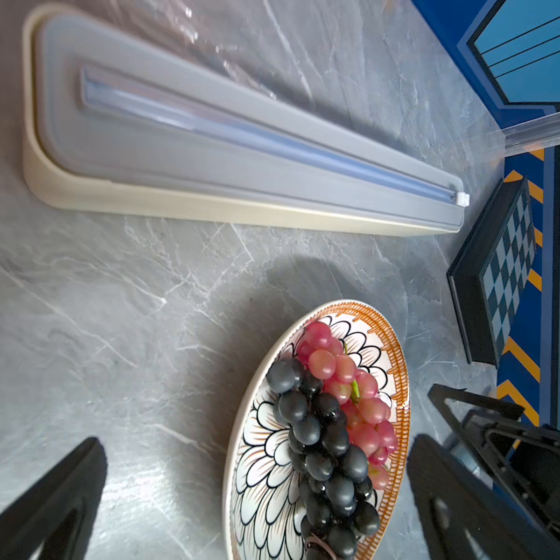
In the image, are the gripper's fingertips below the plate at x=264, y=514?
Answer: No
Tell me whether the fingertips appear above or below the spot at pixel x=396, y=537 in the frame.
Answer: Above
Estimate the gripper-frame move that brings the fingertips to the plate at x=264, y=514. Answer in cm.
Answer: 0.3 cm to the right, 14.6 cm down and 6.0 cm forward
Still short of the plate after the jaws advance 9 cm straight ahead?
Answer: No
